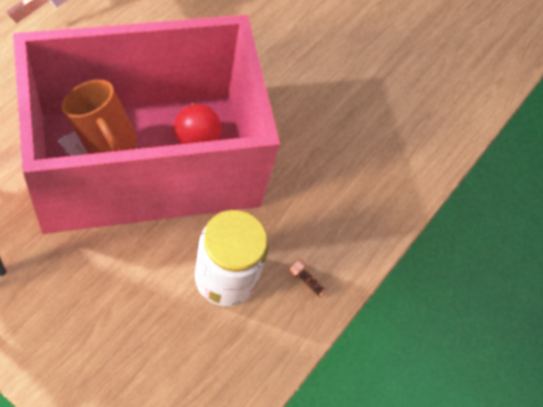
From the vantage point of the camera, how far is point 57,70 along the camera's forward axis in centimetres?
95.9

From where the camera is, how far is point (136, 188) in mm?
904

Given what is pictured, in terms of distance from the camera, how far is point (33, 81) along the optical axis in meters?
0.944

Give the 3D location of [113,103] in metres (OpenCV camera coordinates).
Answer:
(-0.201, -0.127, 0.924)

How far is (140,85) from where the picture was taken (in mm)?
1027

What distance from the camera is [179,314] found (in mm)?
942

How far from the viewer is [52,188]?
2.825 ft

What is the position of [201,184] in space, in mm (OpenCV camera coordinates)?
(-90, -24, 932)

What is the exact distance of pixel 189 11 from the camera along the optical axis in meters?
1.170

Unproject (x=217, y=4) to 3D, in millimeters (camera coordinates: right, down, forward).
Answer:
(-89, -323, 1185)

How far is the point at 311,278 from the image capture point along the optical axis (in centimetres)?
97.3

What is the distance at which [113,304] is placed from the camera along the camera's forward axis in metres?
0.935
